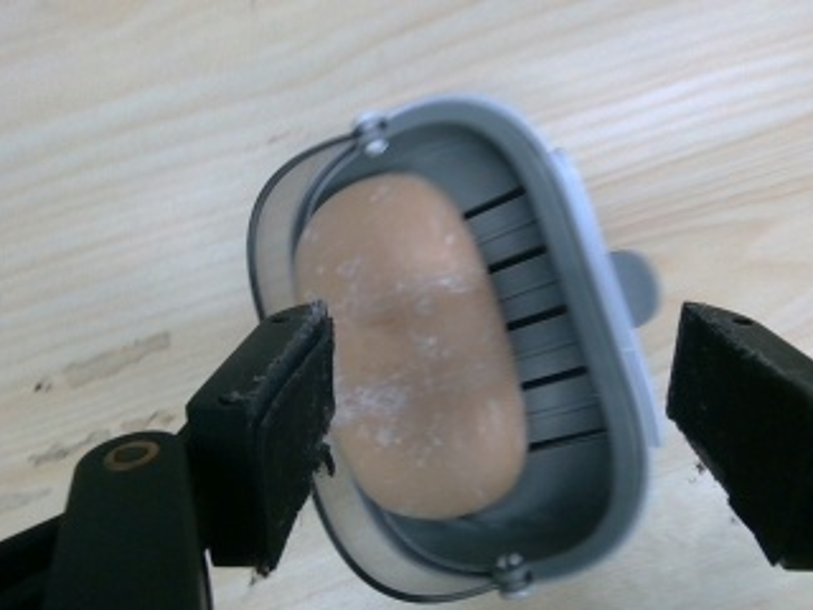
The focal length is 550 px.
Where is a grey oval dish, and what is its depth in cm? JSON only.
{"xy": [577, 293], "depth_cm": 13.5}
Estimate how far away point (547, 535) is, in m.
0.153
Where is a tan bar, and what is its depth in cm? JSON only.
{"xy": [412, 344], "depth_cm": 14.6}
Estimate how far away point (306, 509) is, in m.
0.191
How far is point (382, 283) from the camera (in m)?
0.146
